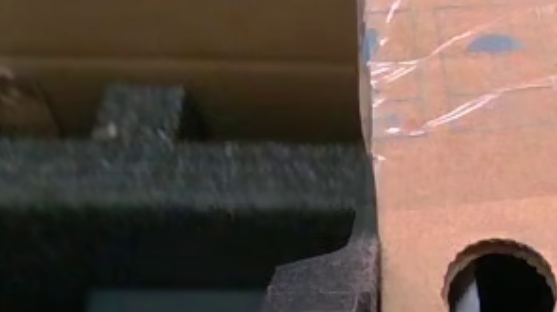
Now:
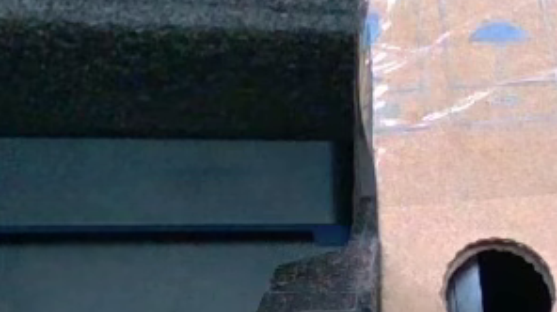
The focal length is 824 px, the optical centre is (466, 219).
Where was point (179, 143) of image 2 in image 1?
[254, 293]
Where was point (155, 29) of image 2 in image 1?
[243, 210]
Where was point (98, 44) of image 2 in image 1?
[202, 222]
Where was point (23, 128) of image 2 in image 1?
[138, 283]
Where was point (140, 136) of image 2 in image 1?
[225, 288]
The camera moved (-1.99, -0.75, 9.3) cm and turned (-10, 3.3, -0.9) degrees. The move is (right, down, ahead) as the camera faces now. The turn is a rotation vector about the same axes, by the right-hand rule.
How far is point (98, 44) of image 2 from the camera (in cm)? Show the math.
Same point in image 1: (202, 222)
Lens distortion: small
Corrected for the turn = (202, 222) rotated by (10, -3.3, 0.9) degrees = (145, 71)
Shift in x = 145 − 98 = 47 px
Pixels from centre = 145 − 466 = -321 px
Depth = (focal length × move right − pixels from centre × move ahead) / shift = (824 × (-1.99) − (-321) × 9.3) / 47 = (-1639.76 − (-2985.3)) / 47 = 1345.54 / 47 = 28.6 cm
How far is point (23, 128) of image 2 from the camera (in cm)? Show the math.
Same point in image 1: (138, 283)
Lens distortion: small
Corrected for the turn = (138, 283) rotated by (10, -3.3, 0.9) degrees = (81, 133)
Shift in x = 81 − 23 = 58 px
Pixels from centre = 81 − 466 = -385 px
Depth = (focal length × move right − pixels from centre × move ahead) / shift = (824 × (-1.99) − (-385) × 9.3) / 58 = (-1639.76 − (-3580.5)) / 58 = 1940.74 / 58 = 33.5 cm
